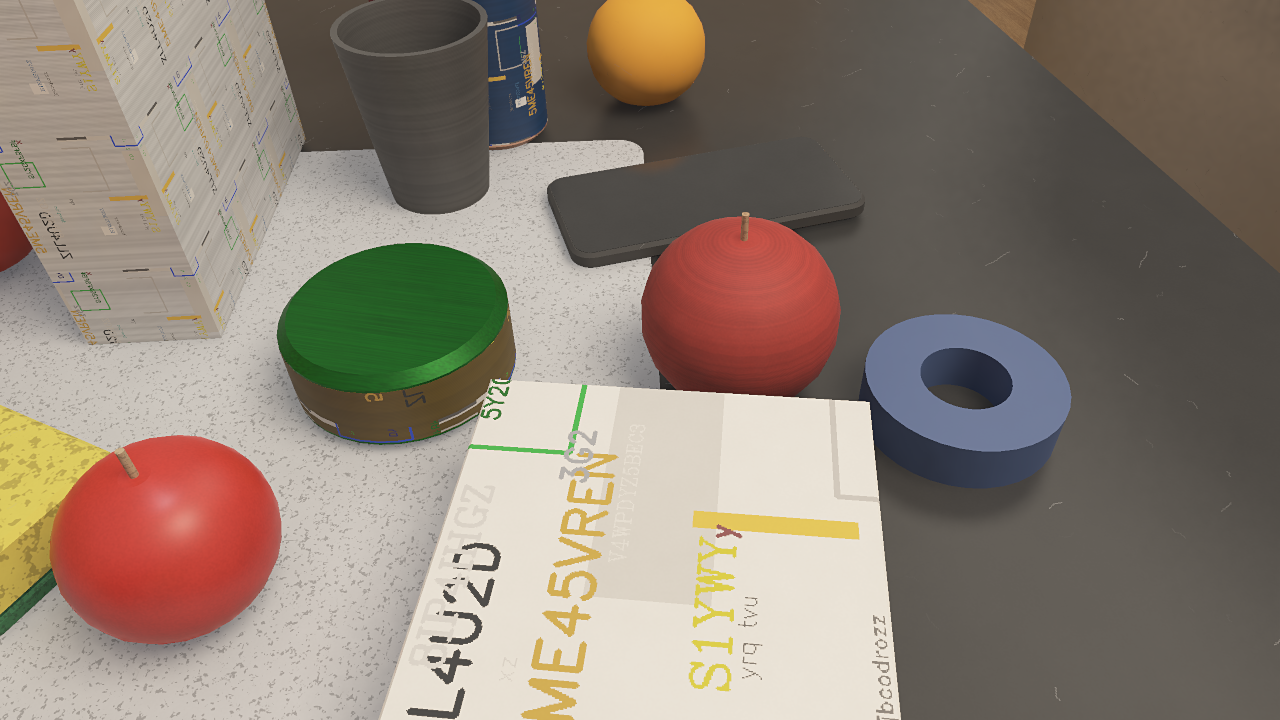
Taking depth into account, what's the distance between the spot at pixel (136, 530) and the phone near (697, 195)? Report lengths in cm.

28.2 centimeters

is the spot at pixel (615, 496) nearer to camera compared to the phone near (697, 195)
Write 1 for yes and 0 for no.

1

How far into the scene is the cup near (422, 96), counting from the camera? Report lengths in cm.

40.1 centimeters

